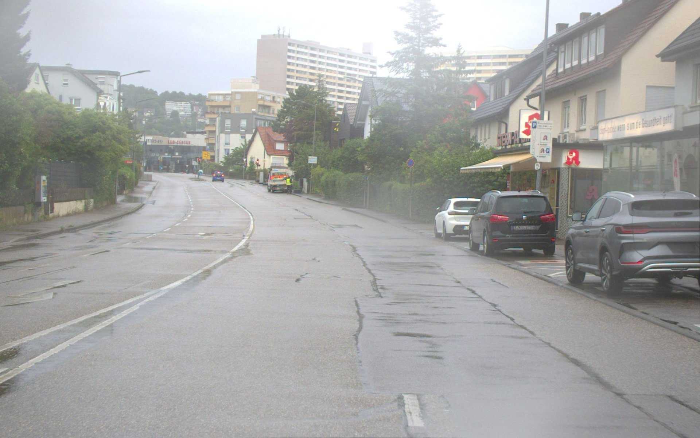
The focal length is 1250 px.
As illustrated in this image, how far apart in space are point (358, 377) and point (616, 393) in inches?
87.7

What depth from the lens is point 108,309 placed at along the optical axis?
644 inches

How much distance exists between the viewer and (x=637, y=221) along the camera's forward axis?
19.5 m

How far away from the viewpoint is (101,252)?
98.0 feet

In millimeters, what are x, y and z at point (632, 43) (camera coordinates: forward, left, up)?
(46140, -10529, 6275)

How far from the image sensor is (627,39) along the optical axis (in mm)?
47092

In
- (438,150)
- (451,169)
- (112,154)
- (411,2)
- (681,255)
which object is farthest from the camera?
(411,2)

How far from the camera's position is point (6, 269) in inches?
921

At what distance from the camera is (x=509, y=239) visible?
106 ft

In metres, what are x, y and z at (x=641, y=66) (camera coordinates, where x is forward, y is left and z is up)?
(44.38, -10.43, 5.20)

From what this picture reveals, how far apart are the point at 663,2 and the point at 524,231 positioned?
18.5 m

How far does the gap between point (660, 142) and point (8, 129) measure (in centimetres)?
1968

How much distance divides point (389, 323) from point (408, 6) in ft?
217

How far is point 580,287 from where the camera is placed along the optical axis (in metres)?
21.8

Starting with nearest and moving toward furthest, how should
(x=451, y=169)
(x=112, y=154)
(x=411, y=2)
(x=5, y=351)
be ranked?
(x=5, y=351) → (x=451, y=169) → (x=112, y=154) → (x=411, y=2)

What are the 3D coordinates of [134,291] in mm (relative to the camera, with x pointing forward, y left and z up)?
(19129, 3263, -1168)

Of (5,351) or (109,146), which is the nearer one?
(5,351)

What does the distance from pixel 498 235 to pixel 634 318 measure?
1626 cm

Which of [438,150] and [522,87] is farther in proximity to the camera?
[438,150]

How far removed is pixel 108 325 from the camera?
14.4 metres

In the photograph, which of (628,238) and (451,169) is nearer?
(628,238)

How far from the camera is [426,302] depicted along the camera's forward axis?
18728 millimetres

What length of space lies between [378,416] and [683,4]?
125 feet
